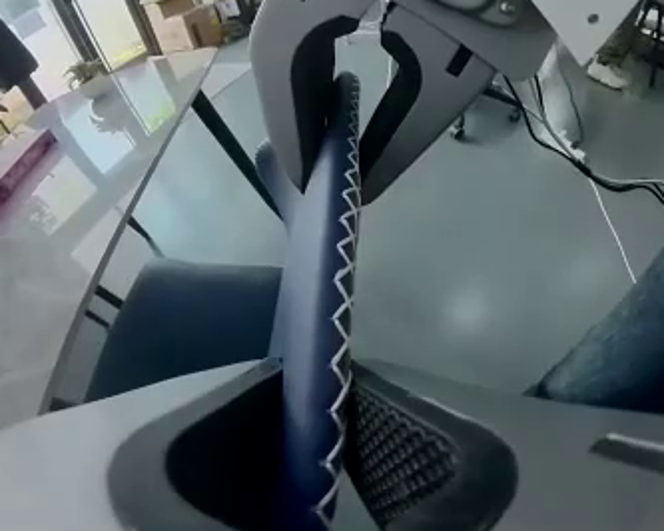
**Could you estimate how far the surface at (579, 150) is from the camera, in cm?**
127.7

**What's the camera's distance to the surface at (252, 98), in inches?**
77.1

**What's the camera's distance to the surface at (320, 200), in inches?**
4.9

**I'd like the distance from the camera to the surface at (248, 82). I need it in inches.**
84.0

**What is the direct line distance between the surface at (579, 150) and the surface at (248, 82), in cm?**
236.8

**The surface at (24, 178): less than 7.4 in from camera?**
no

